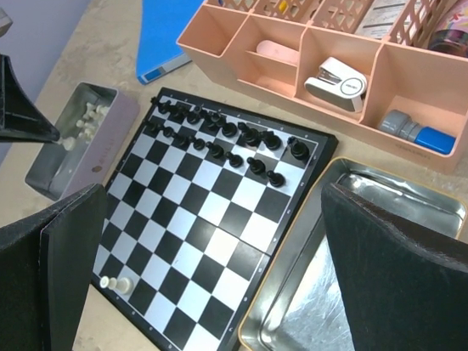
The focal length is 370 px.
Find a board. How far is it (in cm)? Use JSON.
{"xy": [200, 214], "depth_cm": 42.7}
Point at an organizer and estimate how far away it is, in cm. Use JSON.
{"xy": [280, 0], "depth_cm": 48.3}
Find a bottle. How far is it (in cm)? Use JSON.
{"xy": [398, 125], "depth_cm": 33.9}
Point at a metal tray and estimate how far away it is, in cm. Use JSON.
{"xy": [296, 320], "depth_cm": 34.3}
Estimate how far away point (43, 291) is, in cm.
9.6
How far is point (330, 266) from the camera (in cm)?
34.6
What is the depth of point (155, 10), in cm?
66.3
